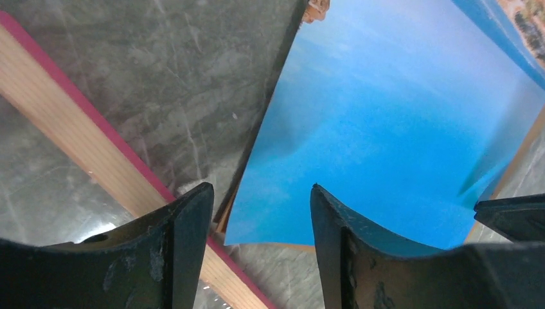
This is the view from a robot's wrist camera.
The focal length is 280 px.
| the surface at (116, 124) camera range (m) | 0.13 |
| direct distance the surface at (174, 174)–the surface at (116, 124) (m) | 0.04 |
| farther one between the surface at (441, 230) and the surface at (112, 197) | surface at (441, 230) |
